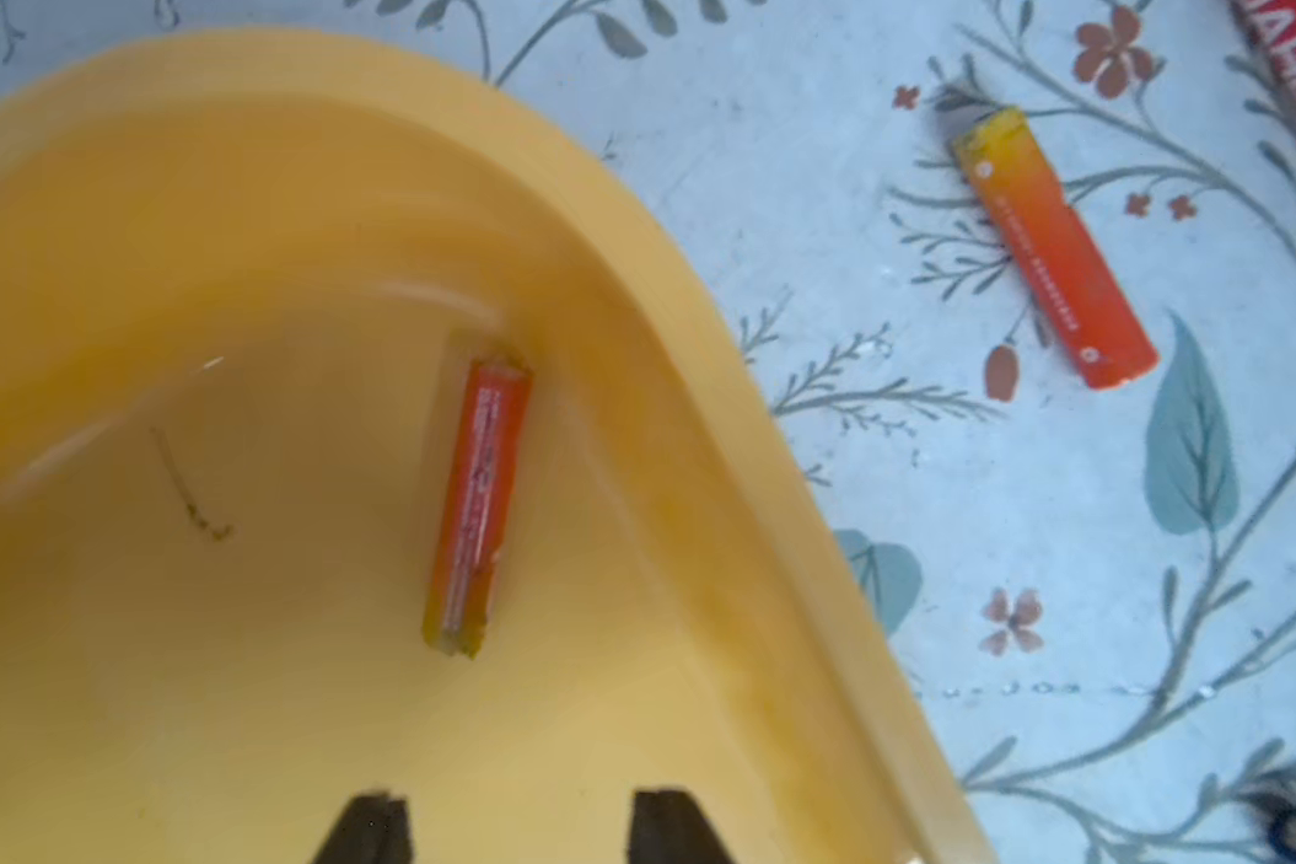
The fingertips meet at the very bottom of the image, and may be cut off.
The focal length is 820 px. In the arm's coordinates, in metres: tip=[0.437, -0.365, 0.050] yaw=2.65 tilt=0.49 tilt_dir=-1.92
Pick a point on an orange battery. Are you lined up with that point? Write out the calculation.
Orange battery: at (1018, 188)
Where the gripper would land: (561, 704)
Offset right in the picture ≈ 0.072 m
Offset up in the picture ≈ 0.076 m
Picture right, in the arm's axes = (cos(yaw), sin(yaw)) = (cos(2.65), sin(2.65)) = (-0.882, 0.472)
Picture up, in the arm's axes = (-sin(yaw), cos(yaw)) = (-0.472, -0.882)
Move = offset right * picture right + offset up * picture up = 0.072 * (-0.882, 0.472) + 0.076 * (-0.472, -0.882) = (-0.099, -0.033) m
Target = tip + move = (0.437, -0.365) + (-0.099, -0.033) = (0.338, -0.398) m
Length of the move = sqrt((-0.099)^2 + (-0.033)^2) = 0.104 m
Lined up (within 0.02 m)? 0.104 >= 0.02, so no
